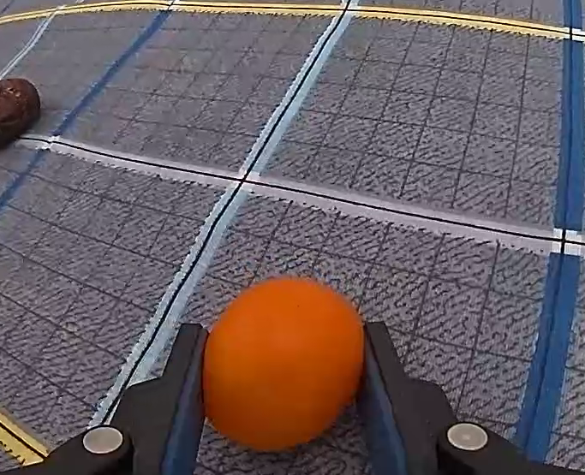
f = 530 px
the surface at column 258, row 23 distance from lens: 9.5 inches.
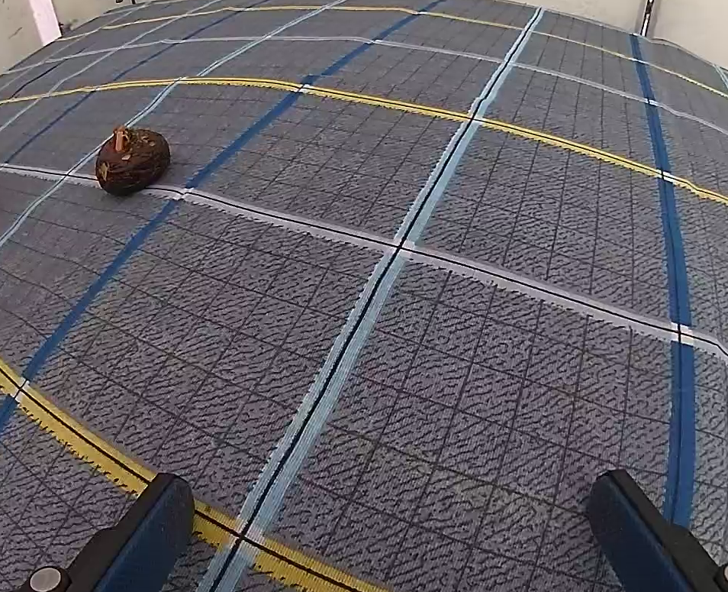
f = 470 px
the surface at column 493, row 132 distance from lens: 8.8 inches.
